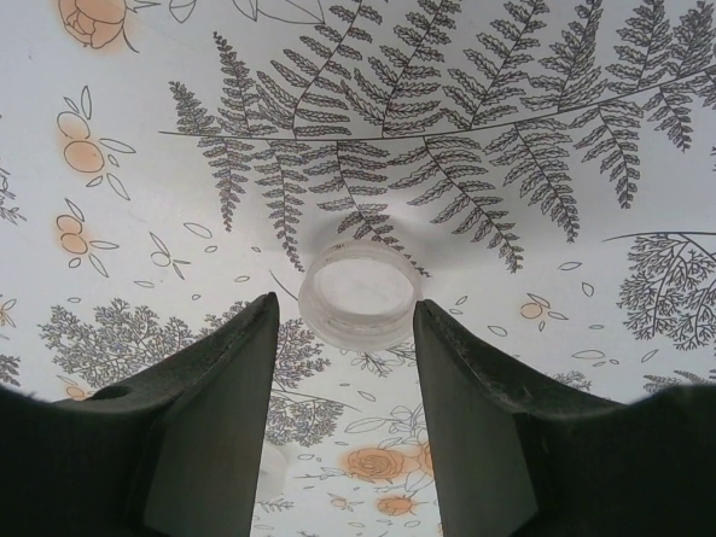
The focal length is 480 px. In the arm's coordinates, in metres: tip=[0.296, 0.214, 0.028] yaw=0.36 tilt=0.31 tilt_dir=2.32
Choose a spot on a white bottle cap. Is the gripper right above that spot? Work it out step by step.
White bottle cap: at (360, 292)
Spot straight below the gripper: (351, 273)
Error right in the picture ≈ 0.003 m
Error up in the picture ≈ -0.009 m
Picture right, in the arm's axes = (cos(yaw), sin(yaw)) = (cos(0.36), sin(0.36)) = (0.936, 0.352)
Picture up, in the arm's axes = (-sin(yaw), cos(yaw)) = (-0.352, 0.936)
Move = error right * picture right + error up * picture up = 0.003 * (0.936, 0.352) + (-0.009) * (-0.352, 0.936) = (0.006, -0.007) m
Goal = tip + move = (0.296, 0.214) + (0.006, -0.007) = (0.302, 0.207) m
Distance to move = sqrt(0.006^2 + (-0.007)^2) = 0.009 m
Lined up (within 0.02 m)? 0.009 < 0.02, so yes
